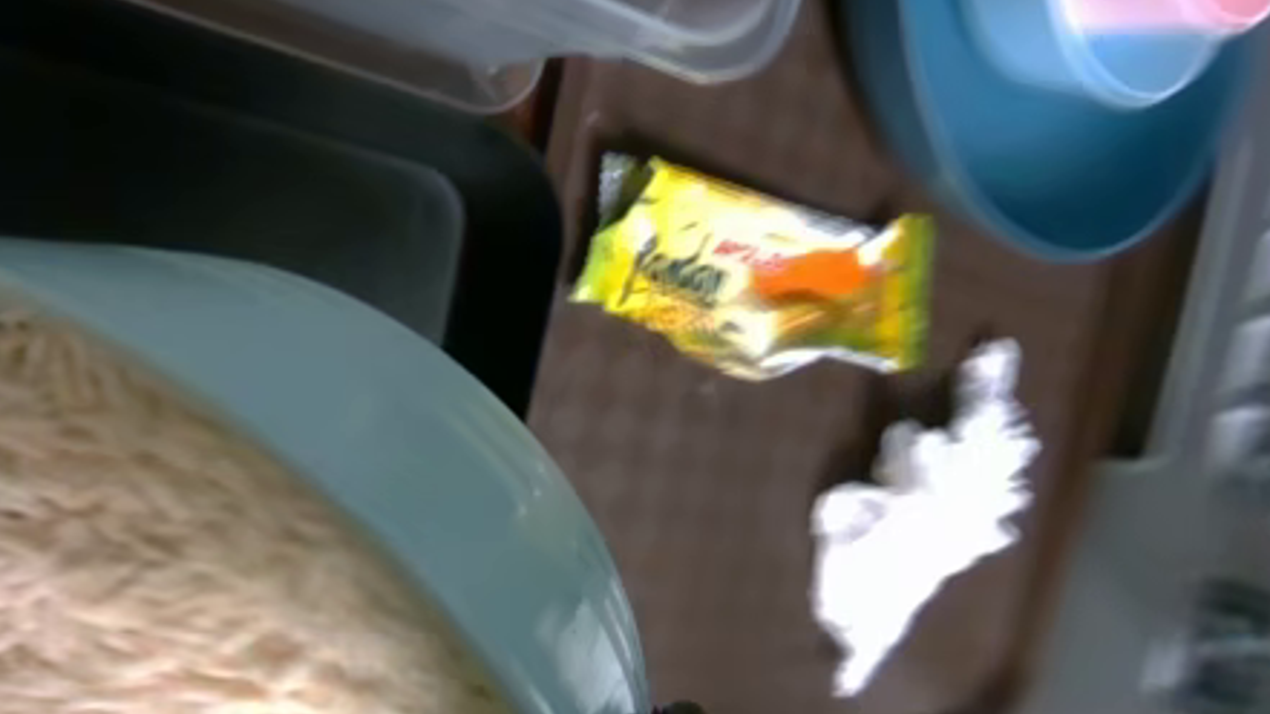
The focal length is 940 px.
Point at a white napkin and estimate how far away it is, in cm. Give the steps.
Position in the image: (914, 528)
Edge pixels: (875, 467), (970, 563)
Size in the image = √((970 − 875)² + (563 − 467)²) = 135 px
Real size ≈ 5.4 cm
Depth = focal length × real size / size in the image = 940 × 5.4 / 135 = 37.6 cm
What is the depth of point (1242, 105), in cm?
39.8
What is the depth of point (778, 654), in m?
0.359
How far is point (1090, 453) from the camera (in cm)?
43.4
